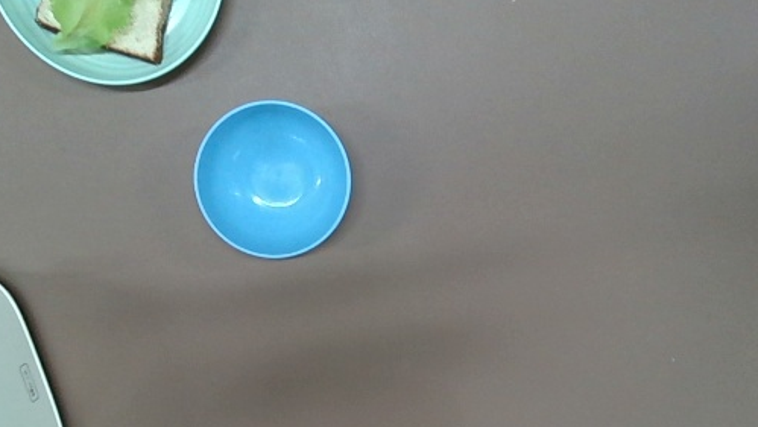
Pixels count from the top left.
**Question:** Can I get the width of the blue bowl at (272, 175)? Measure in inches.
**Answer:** Close to 5.4 inches.

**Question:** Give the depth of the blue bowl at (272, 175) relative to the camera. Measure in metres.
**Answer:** Its depth is about 0.549 metres.

